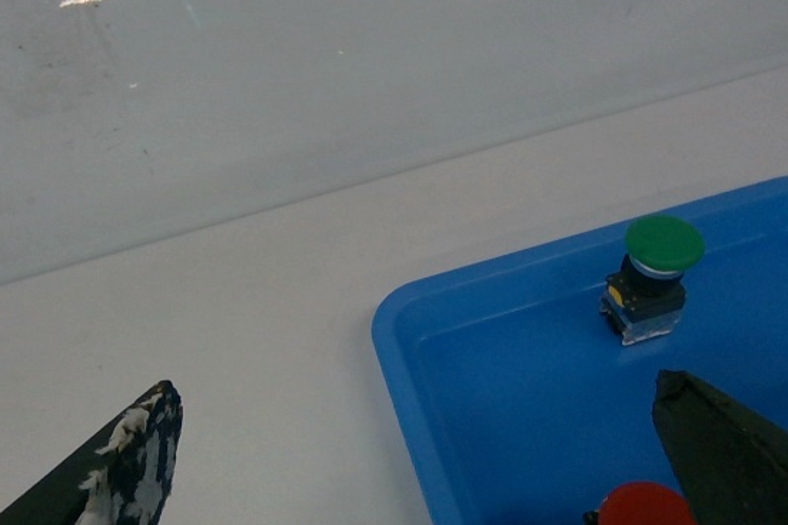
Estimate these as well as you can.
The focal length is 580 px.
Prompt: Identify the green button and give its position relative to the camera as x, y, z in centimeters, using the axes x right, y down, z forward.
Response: 15.3, -1.5, 30.4

